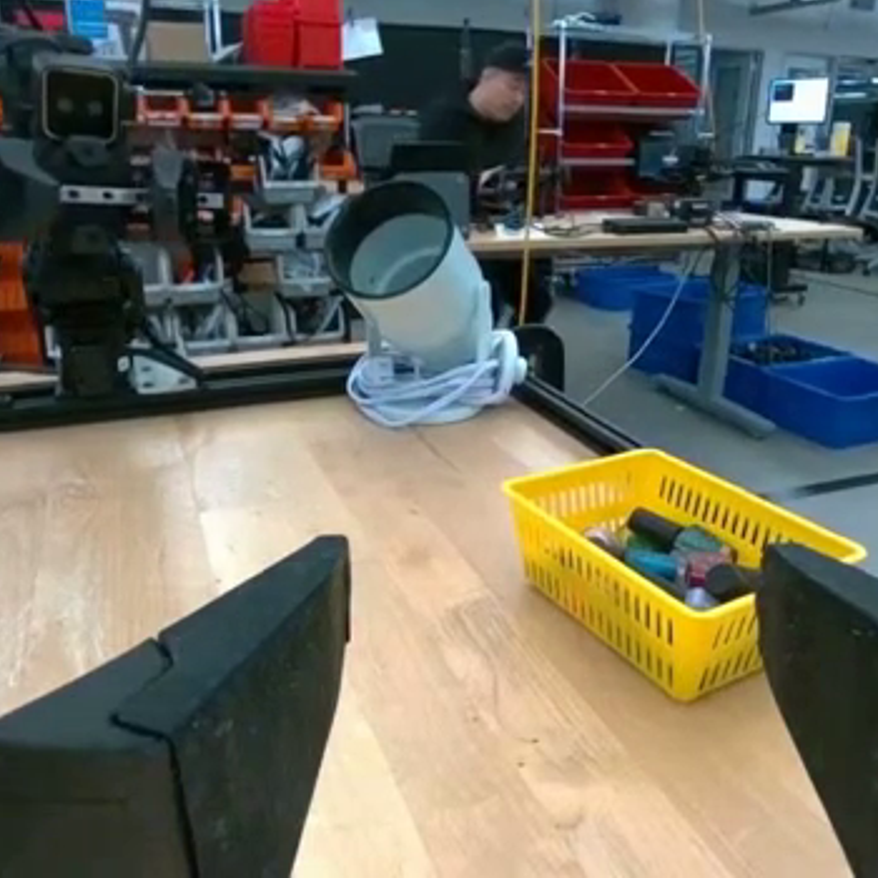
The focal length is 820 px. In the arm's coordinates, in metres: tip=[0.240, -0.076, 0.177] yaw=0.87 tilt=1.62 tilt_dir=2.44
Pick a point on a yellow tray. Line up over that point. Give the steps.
Yellow tray: pixel (691, 648)
Going straight down, the gripper lands: below the image
Error right in the image ≈ 0.085 m
Error up in the image ≈ 0.200 m
Image right, in the arm's axes = (cos(yaw), sin(yaw)) = (cos(0.87), sin(0.87)) = (0.645, 0.764)
Image up, in the arm's axes = (-sin(yaw), cos(yaw)) = (-0.764, 0.645)
Move = error right · image right + error up · image up = 0.085 · (0.645, 0.764) + 0.200 · (-0.764, 0.645) = (-0.098, 0.194) m
New position = tip + move = (0.240, -0.076) + (-0.098, 0.194) = (0.142, 0.118) m
Length of the move = √((-0.098)² + 0.194²) = 0.217 m
Already lined up (within 0.02 m)? 0.217 ≥ 0.02, so no
